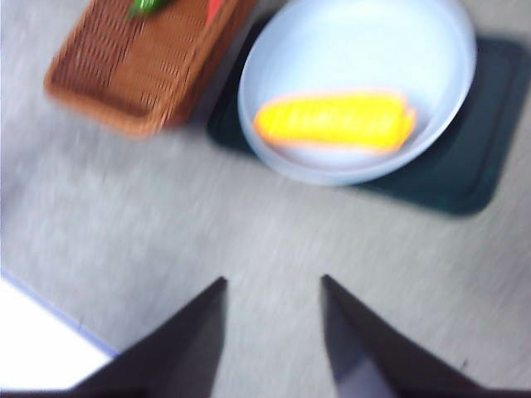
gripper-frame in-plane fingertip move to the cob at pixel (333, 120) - right: 1.9 inches, up: 0.9 inches
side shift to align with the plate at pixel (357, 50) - right: 3.1 inches
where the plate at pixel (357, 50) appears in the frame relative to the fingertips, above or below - above
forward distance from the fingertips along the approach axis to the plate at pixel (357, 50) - 10.9 inches
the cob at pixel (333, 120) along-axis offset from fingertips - 7.6 inches
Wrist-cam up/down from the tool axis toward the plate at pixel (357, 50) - up
